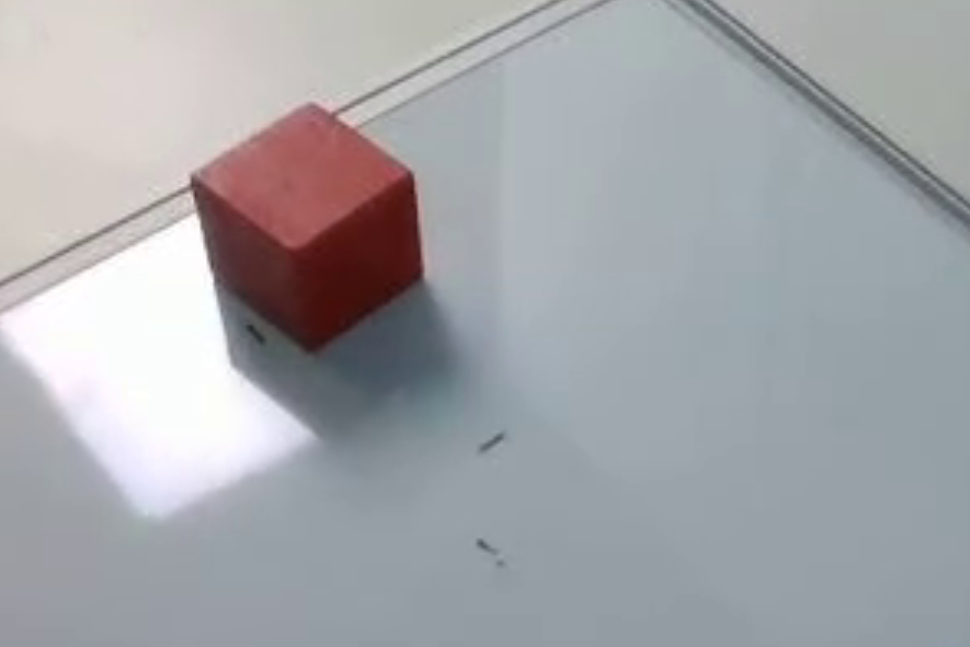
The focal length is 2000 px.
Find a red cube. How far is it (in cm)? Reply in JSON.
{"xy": [307, 211], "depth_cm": 61.8}
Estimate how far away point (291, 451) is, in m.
0.620
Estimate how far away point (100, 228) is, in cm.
67.7
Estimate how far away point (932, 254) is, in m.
0.700
